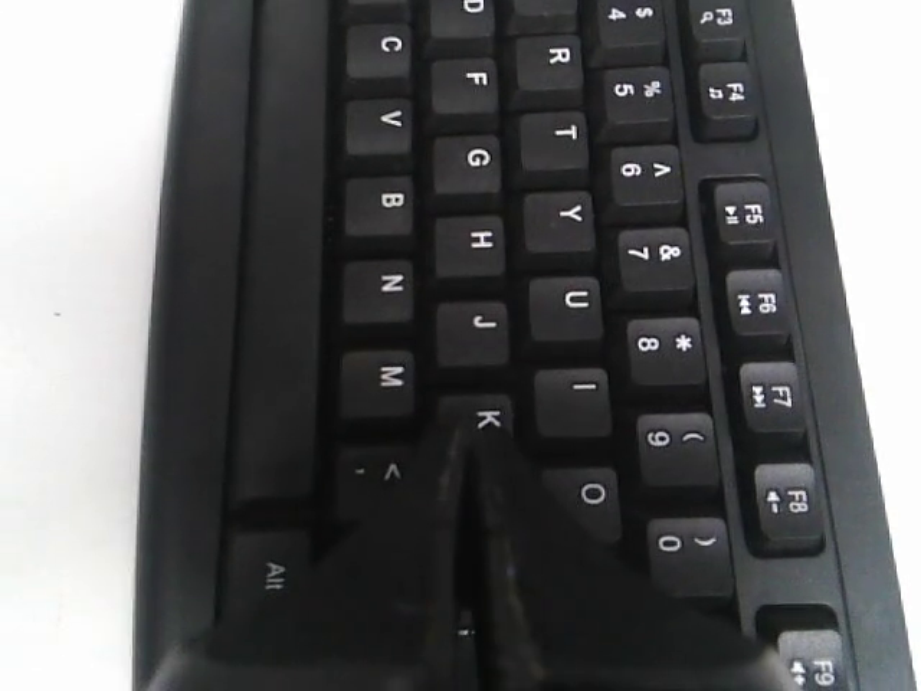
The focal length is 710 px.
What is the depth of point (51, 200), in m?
0.174
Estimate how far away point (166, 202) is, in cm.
16.0
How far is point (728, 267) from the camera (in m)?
0.147
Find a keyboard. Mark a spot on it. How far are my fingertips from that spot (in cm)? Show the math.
Where the fingertips would meet: pixel (468, 517), depth ~ 12.0 cm
Keyboard: pixel (536, 219), depth ~ 14.9 cm
Ahead = object depth - fingertip depth = 14.9 - 12.0 = 2.9 cm
Right of the fingertips ~ 1.5 cm
Down from the fingertips ~ -5.4 cm
Distance = sqrt(ahead**2 + right**2 + down**2) = sqrt(2.9**2 + 1.5**2 + (-5.4)**2) = 6.3 cm
